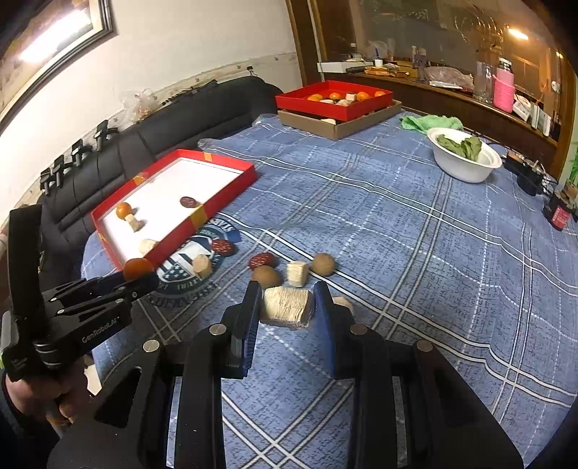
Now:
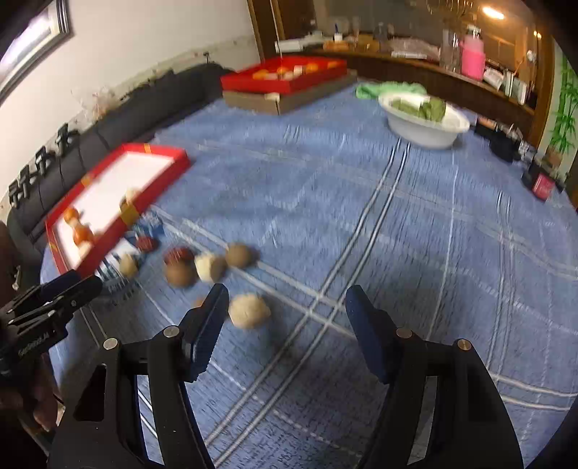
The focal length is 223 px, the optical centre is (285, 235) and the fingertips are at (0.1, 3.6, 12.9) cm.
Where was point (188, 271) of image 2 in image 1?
[274, 276]
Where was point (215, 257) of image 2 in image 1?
[305, 264]
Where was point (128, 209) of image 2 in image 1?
[197, 213]
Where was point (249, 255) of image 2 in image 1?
[334, 266]
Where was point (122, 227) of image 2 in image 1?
[190, 229]
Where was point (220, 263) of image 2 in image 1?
[307, 271]
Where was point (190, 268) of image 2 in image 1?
[276, 273]
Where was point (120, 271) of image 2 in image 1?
[191, 270]
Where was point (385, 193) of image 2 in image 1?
[435, 219]
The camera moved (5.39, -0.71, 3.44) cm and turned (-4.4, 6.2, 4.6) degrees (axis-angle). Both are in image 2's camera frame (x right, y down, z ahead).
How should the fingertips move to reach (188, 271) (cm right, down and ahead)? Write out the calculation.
Same point in image 1: (274, 276)
Lens distortion: too large to triangulate
Depth by eye ≈ 17.5 cm
Right of the camera ≈ -8.3 cm
Down from the camera ≈ 3.1 cm
From the fingertips = (right, down, depth) - fingertips = (-8.3, 3.1, 17.5) - (0.1, 3.6, 12.9) = (-8.4, -0.5, 4.6) cm
Between the fingers? no
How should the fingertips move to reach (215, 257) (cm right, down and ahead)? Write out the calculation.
Same point in image 1: (305, 264)
Lens distortion: small
Without the rotation = (305, 264) rotated by (4.4, -6.2, -4.6) degrees = (282, 246)
Disparity in x = 282 - 215 = 67 px
Pixels from centre = 282 - 285 = -3 px
Depth = (focal length × move right - pixels from centre × move ahead) / disparity = (223 × 5.39 - (-3) × 3.44) / 67 = (1201.97 - (-10.32)) / 67 = 1212.29 / 67 = 18.1 cm
Right of the camera ≈ -5.9 cm
Down from the camera ≈ 1.9 cm
From the fingertips = (right, down, depth) - fingertips = (-5.9, 1.9, 18.1) - (0.1, 3.6, 12.9) = (-6.0, -1.7, 5.2) cm
Between the fingers? no
